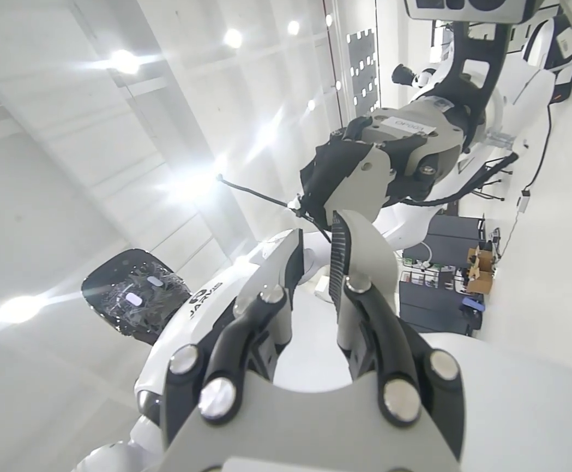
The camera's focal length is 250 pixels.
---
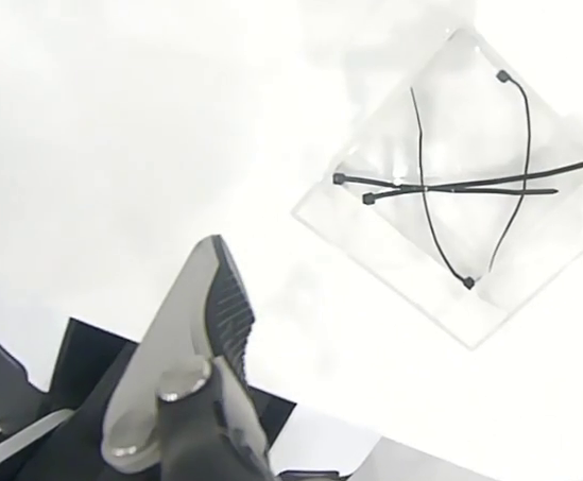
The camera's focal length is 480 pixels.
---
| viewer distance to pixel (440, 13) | 0.6 ft |
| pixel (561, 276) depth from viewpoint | 0.7 ft |
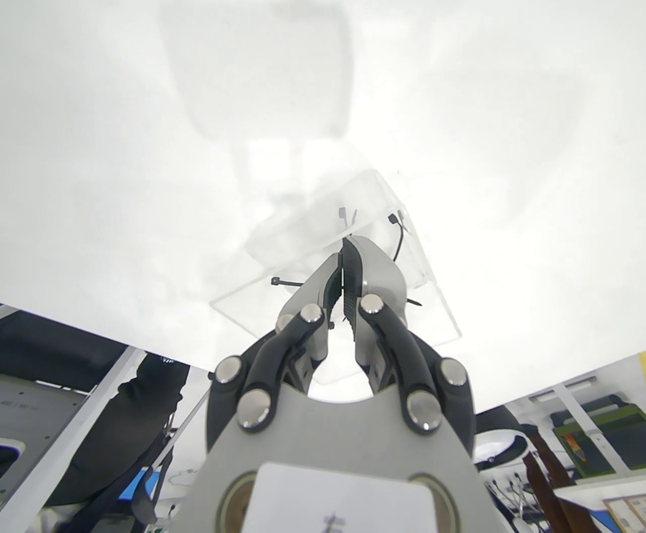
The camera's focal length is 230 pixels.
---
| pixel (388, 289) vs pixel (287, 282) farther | pixel (287, 282) |
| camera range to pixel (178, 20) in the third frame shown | 0.3 ft |
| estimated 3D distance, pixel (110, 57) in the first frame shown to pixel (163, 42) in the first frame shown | 2.5 ft |
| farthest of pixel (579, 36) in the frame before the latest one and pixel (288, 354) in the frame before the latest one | pixel (288, 354) in the frame before the latest one |
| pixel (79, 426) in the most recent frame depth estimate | 1.2 ft |
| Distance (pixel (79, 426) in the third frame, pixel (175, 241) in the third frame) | 1.7 ft |
